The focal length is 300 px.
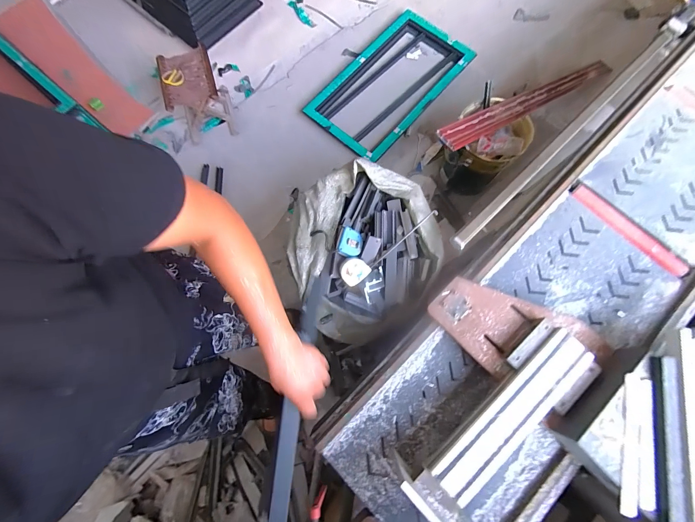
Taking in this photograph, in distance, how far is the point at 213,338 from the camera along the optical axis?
50.5 centimetres

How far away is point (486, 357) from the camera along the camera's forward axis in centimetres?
62.8

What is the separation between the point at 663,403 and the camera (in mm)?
524

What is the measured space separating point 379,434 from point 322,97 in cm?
157.9

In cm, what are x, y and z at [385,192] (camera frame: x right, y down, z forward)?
(10.6, -19.0, 84.0)

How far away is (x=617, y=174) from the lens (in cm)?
77.4

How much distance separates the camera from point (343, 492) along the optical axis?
1.152 metres

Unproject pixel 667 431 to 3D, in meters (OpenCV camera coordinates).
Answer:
(0.544, 0.290, 0.512)

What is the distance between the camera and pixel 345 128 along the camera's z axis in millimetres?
1627

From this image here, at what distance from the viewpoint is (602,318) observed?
690mm

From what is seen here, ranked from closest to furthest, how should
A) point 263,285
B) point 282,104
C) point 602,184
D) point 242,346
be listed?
point 263,285 < point 242,346 < point 602,184 < point 282,104

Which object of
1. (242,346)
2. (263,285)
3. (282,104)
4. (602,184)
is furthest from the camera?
(282,104)

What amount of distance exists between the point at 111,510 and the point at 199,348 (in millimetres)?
1235

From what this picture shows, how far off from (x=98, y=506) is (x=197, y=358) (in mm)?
1262

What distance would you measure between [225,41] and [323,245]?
1625mm

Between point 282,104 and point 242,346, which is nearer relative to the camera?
point 242,346

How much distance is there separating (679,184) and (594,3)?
175.2 centimetres

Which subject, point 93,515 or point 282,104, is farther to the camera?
point 282,104

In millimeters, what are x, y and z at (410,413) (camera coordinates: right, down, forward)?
(136, 327, 647)

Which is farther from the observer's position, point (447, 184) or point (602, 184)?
point (447, 184)

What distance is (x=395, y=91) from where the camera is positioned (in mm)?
1641

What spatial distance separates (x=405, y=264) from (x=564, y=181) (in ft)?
1.440

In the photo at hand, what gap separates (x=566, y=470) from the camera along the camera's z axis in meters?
0.616
